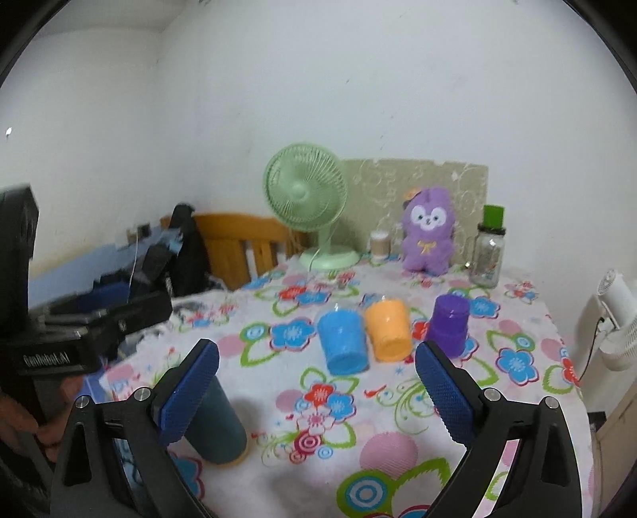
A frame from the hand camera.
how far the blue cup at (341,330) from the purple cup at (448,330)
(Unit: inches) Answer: Best guess: 5.8 inches.
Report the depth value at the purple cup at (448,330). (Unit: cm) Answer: 29.2 centimeters.
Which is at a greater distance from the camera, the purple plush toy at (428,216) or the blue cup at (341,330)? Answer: The more distant is the purple plush toy.
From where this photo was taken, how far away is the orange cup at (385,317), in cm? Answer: 32.6 centimeters from the camera.
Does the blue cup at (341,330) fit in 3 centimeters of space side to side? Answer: No
